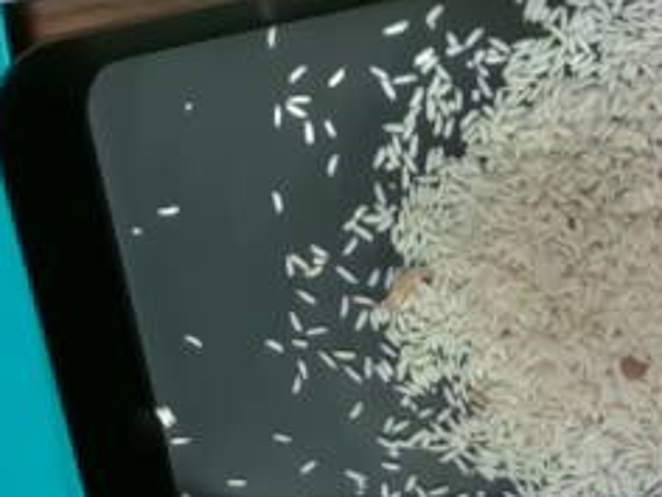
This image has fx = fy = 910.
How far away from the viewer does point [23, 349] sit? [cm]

It's about 30.1 cm away.

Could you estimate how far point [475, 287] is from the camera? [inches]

About 10.4 in.

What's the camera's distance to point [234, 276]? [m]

It's about 0.279 m away.

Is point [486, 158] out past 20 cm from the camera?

yes

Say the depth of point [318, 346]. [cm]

About 28.1 cm from the camera.

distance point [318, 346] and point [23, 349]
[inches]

My estimate is 4.0 in.

